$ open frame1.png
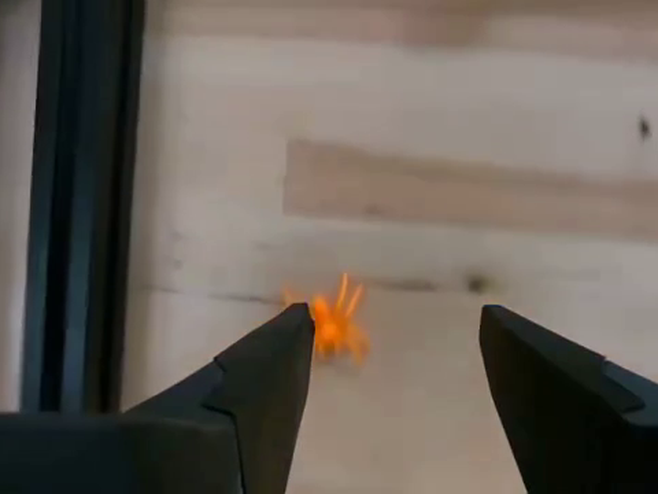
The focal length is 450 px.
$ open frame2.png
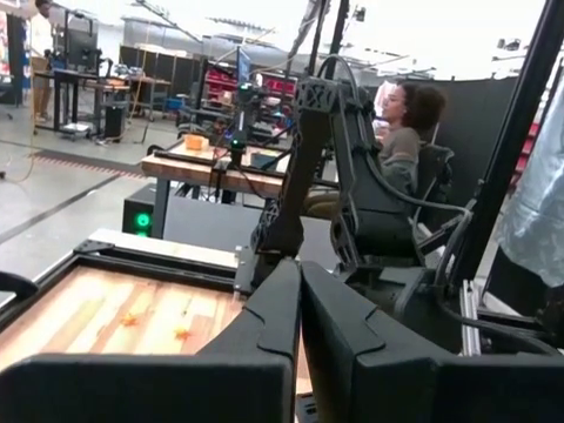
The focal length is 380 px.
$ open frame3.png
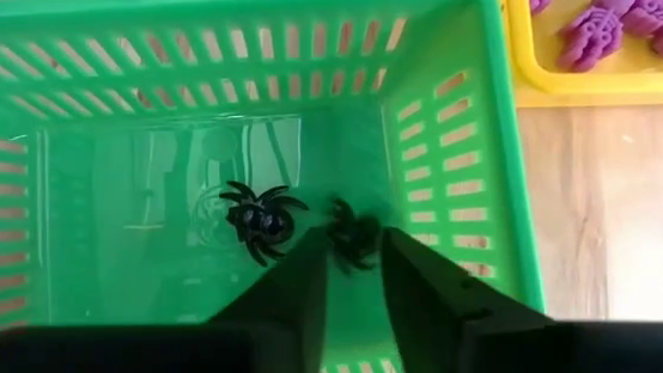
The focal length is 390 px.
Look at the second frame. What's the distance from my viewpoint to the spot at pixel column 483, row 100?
Roughly 3.462 metres from the viewpoint.

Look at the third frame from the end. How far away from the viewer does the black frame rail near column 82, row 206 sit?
That's 0.132 metres.

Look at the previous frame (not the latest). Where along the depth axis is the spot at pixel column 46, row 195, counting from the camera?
The spot at pixel column 46, row 195 sits about 3.396 metres away.

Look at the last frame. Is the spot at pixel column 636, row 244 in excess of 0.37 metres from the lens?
no

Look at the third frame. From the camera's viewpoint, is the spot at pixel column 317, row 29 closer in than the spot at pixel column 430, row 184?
yes

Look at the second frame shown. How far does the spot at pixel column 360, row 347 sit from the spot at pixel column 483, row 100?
3.975 metres

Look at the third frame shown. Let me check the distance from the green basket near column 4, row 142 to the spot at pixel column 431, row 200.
I get 0.139 metres.

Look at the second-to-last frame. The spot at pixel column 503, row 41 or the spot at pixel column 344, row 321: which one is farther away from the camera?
Looks like the spot at pixel column 503, row 41.

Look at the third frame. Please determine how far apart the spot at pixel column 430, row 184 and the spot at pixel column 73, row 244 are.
Around 0.122 metres, point to point.

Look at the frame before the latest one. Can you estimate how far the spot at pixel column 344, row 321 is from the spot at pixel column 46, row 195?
About 3.979 metres.

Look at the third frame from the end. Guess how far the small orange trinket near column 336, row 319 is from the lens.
0.141 metres.

